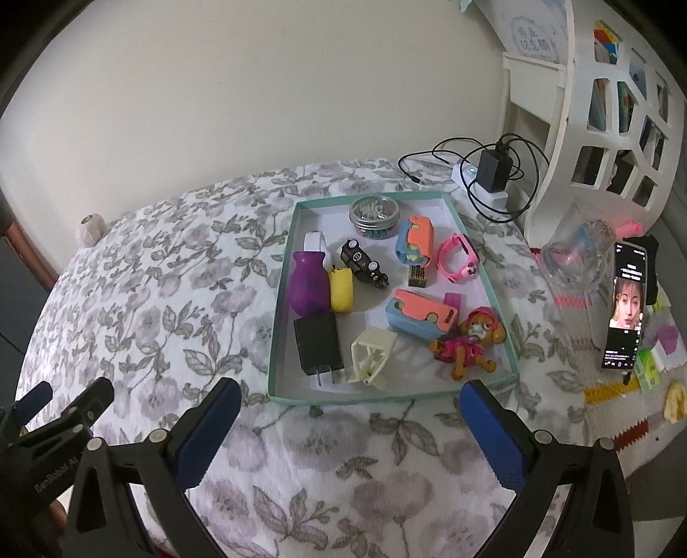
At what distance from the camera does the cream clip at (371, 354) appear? 24 cm.
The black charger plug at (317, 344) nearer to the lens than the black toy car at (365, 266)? Yep.
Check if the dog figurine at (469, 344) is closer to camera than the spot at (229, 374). Yep.
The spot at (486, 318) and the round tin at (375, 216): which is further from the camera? The round tin at (375, 216).
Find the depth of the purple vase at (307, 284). 25 cm.
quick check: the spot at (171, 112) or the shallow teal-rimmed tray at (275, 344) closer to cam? The shallow teal-rimmed tray at (275, 344).
